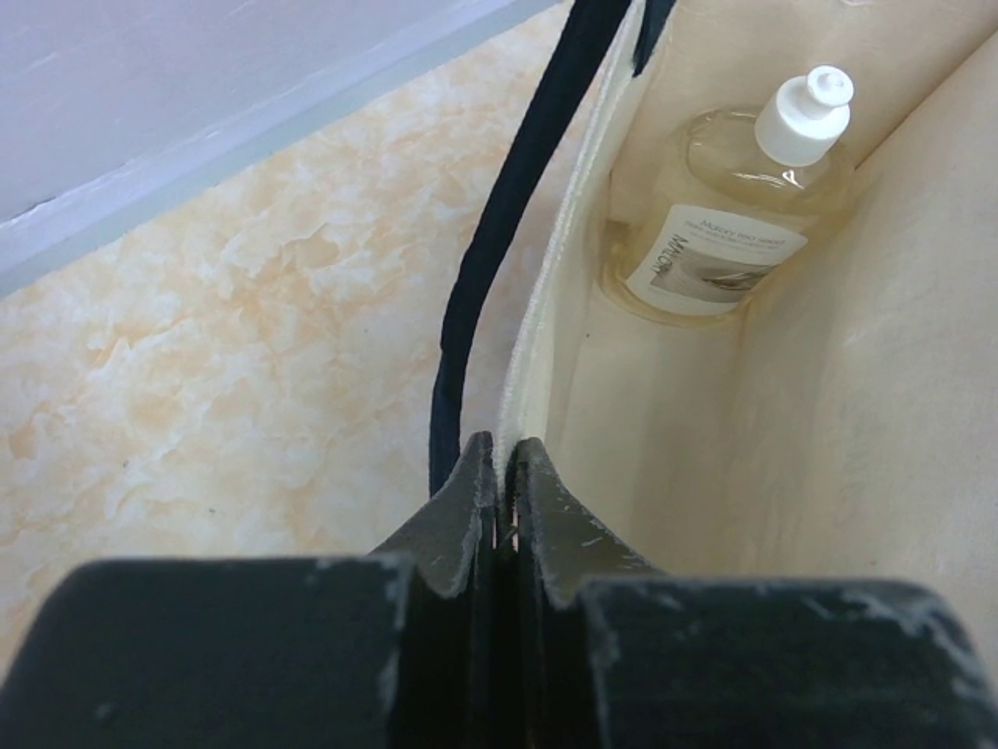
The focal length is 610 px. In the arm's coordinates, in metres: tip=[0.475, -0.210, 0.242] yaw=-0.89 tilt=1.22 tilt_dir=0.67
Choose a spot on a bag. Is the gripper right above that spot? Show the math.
Bag: pixel (808, 436)
Going straight down, the gripper lands at: (502, 536)
Offset right in the picture ≈ 0.132 m
Offset up in the picture ≈ 0.032 m
Picture right, in the arm's axes = (cos(yaw), sin(yaw)) = (cos(-0.89), sin(-0.89)) = (0.629, -0.777)
Picture up, in the arm's axes = (-sin(yaw), cos(yaw)) = (0.777, 0.629)
Move = offset right × picture right + offset up × picture up = 0.132 × (0.629, -0.777) + 0.032 × (0.777, 0.629) = (0.108, -0.082) m
Goal = tip + move = (0.475, -0.210) + (0.108, -0.082) = (0.583, -0.292) m
Distance to move = √(0.108² + (-0.082)²) = 0.136 m
Lined up (within 0.02 m)? 0.136 ≥ 0.02, so no
